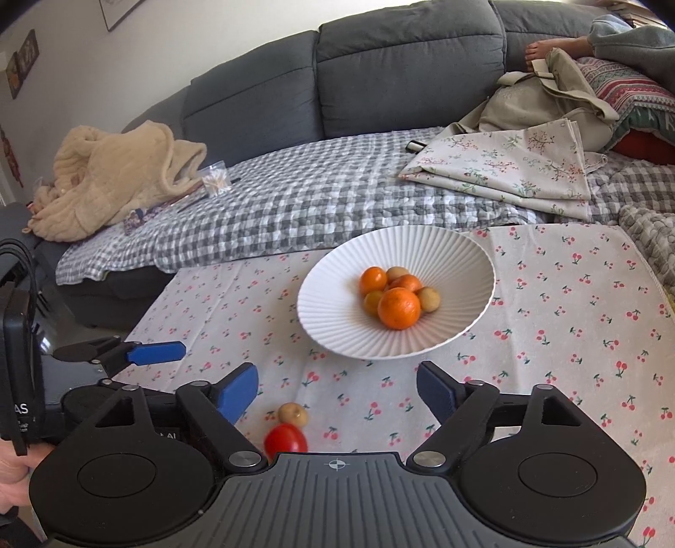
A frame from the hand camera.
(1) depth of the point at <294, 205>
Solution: 0.522 m.
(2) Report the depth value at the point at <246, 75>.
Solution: 0.894 m, roughly.
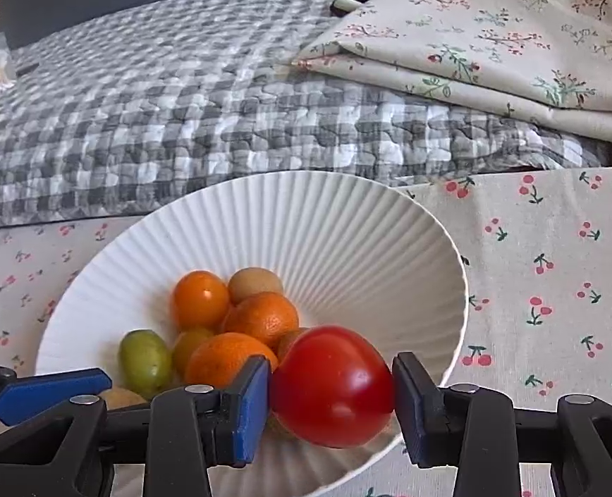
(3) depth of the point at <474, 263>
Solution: 0.276 m.
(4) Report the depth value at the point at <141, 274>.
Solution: 0.297 m, roughly.
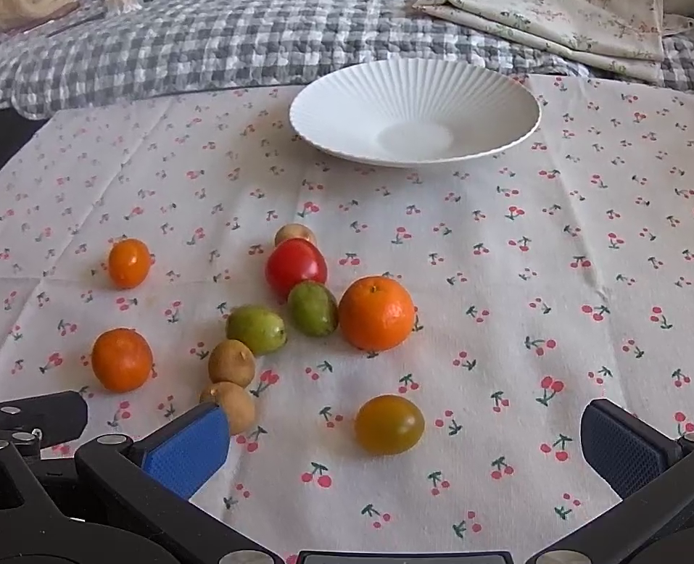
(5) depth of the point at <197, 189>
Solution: 0.447 m.
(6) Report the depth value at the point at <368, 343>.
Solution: 0.291 m, roughly.
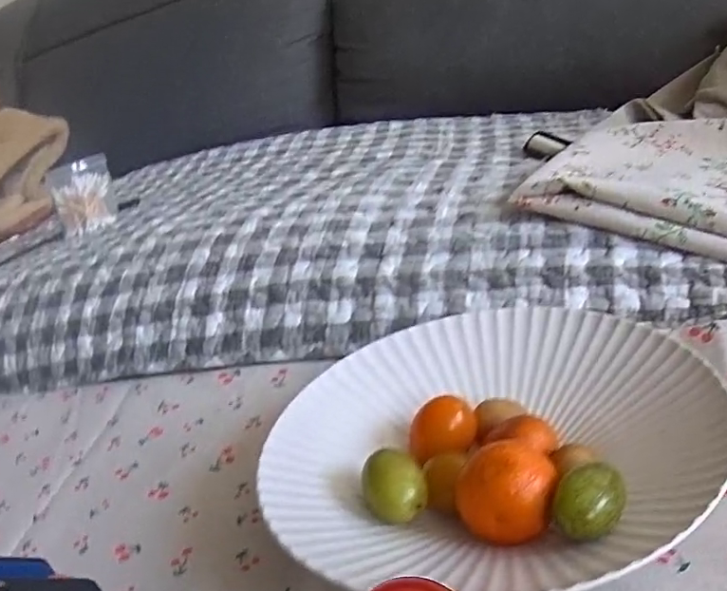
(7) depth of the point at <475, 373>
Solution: 0.376 m.
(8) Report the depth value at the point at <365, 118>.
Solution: 0.954 m, roughly.
